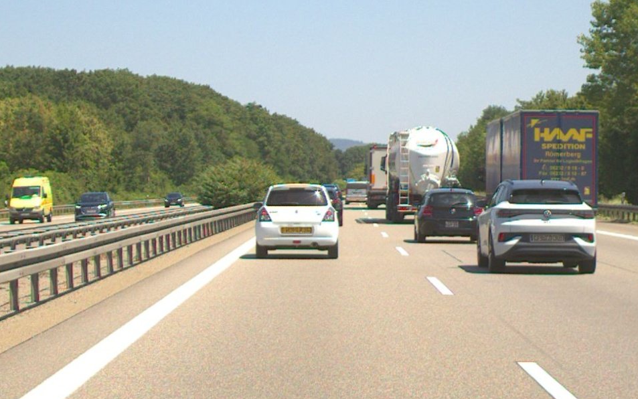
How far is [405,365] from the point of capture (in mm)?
19293

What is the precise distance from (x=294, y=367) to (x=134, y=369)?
51.8 inches

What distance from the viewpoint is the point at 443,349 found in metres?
21.1

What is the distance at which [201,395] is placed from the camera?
16463 mm

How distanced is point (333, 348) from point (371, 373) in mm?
2700

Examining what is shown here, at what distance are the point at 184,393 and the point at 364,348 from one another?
4696mm

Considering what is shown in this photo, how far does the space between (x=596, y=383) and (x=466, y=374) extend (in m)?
1.19

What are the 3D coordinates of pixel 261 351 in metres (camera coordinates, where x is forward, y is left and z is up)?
(20.56, 0.52, -1.35)

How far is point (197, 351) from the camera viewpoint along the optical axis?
2046 cm

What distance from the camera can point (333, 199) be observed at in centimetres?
4564

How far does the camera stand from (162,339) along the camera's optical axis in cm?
2229

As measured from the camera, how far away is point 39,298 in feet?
91.4

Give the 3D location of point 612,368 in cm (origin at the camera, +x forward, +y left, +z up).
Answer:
(1916, -245, -140)

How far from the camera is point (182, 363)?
63.4ft

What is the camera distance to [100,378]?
18104mm

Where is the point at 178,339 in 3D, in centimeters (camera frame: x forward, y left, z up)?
(2227, 137, -135)
